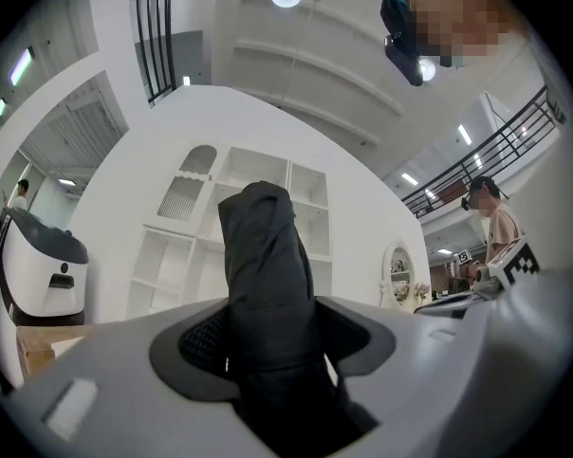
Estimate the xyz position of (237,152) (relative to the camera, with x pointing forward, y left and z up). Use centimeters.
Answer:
(85.9, 32.2, 51.8)

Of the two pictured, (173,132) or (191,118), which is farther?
(191,118)

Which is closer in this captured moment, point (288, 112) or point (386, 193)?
point (386, 193)

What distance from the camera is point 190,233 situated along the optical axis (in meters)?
0.557

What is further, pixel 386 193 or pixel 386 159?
pixel 386 159

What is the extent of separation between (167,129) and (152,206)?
3.740ft

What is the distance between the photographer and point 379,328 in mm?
57

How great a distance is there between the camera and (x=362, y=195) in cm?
144.3

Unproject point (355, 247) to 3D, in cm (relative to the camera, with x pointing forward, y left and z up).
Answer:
(115.2, -58.4, -16.0)

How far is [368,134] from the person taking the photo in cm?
445.2

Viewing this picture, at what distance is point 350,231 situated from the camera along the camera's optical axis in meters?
1.196

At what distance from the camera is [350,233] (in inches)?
46.81

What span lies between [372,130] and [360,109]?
3.112 feet

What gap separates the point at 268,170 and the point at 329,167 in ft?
2.474

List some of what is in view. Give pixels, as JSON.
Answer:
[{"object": "umbrella", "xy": [266, 292]}]

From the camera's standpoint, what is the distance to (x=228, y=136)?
1.162 meters

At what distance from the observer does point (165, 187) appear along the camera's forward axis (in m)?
0.586

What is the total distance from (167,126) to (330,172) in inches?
70.21
